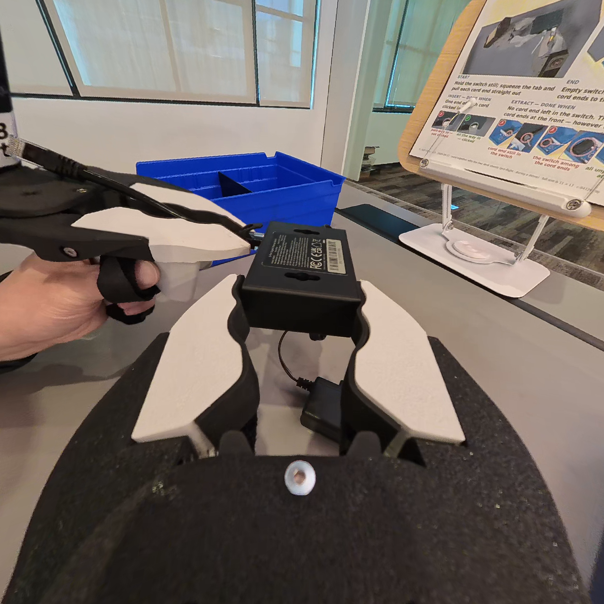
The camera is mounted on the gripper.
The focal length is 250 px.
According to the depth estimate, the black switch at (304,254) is 13.5cm from the camera.
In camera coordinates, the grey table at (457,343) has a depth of 30.1cm.
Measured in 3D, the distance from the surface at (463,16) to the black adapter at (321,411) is 56.1cm.
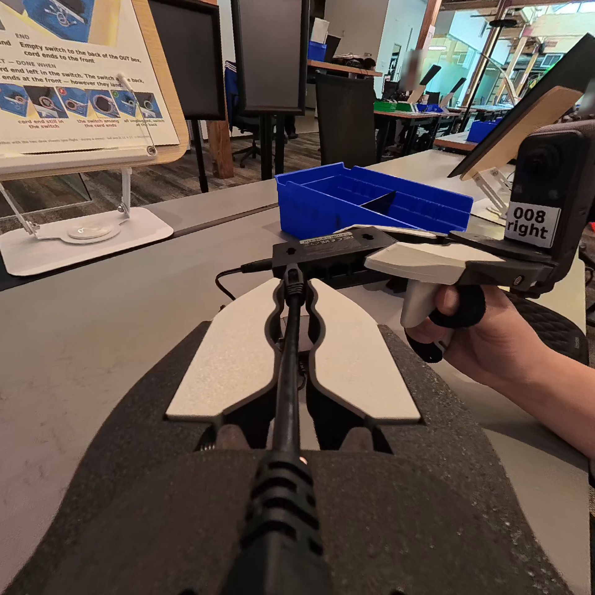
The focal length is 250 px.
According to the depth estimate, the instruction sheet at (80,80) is 30.5cm from the camera.
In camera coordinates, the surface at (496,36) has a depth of 437.2cm.
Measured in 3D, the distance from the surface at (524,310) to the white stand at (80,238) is 67.1cm.
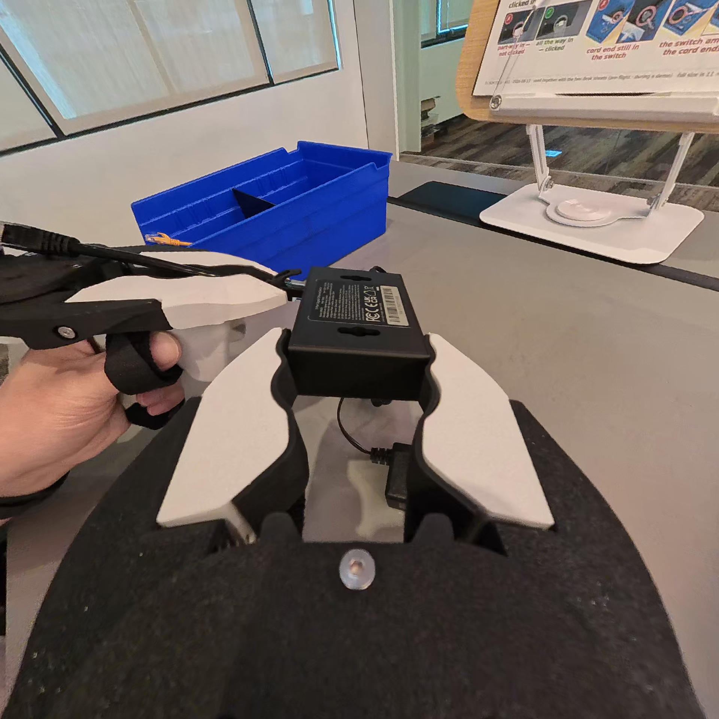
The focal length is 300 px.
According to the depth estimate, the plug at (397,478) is 19.4cm from the camera.
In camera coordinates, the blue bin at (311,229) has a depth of 36.1cm.
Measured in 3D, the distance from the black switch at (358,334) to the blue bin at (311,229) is 28.5cm.
